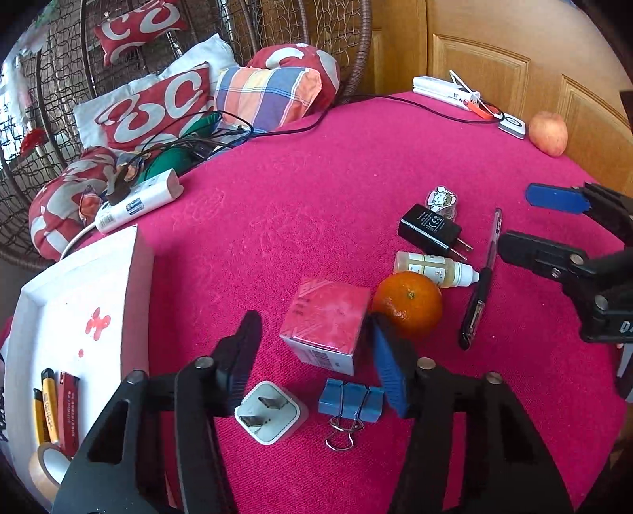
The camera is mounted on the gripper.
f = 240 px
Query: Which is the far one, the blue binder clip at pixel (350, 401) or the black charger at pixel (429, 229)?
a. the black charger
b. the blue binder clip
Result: a.
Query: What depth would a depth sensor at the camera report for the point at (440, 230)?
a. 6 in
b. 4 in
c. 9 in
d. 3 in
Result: a.
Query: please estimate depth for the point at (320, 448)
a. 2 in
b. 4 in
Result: b.
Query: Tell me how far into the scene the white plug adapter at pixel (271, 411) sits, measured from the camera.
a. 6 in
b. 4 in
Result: b.
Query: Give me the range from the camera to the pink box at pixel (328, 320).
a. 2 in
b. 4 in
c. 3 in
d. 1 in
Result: b.
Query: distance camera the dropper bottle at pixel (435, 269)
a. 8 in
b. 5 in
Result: b.
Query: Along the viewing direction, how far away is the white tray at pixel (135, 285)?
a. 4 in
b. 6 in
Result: b.
